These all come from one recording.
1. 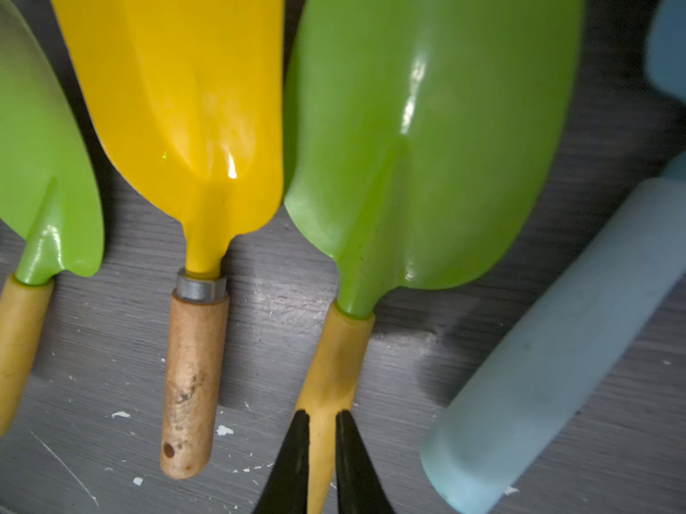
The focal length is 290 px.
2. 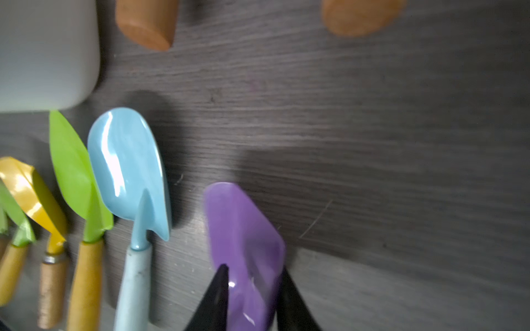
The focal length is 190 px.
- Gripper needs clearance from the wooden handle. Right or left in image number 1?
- Right.
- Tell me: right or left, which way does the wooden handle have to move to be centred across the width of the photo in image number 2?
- Right.
